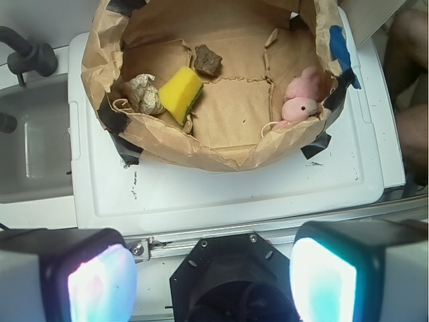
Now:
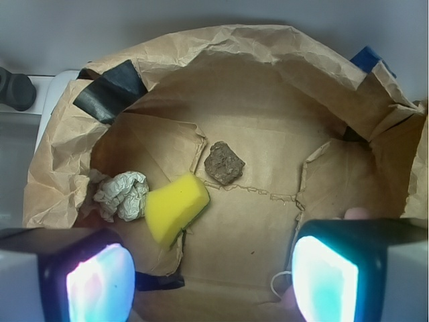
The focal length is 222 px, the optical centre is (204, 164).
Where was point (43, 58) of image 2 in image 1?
[63, 26]
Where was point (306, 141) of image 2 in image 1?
[263, 39]
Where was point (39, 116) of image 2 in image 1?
[66, 74]
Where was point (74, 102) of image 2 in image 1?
[106, 8]
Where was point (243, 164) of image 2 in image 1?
[221, 58]
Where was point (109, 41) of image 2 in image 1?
out of view
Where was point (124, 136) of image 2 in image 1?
[132, 65]
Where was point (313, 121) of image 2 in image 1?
[264, 24]
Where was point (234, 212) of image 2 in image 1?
[223, 97]
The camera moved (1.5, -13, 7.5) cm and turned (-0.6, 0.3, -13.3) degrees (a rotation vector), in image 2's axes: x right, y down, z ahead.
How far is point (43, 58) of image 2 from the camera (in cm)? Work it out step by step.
Same point in image 1: (63, 26)
Lens distortion: too large to triangulate
Estimated depth ≈ 21.3 cm
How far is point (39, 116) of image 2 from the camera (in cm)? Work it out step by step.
Same point in image 1: (66, 74)
Lens distortion: too large to triangulate
Estimated depth ≈ 24.5 cm
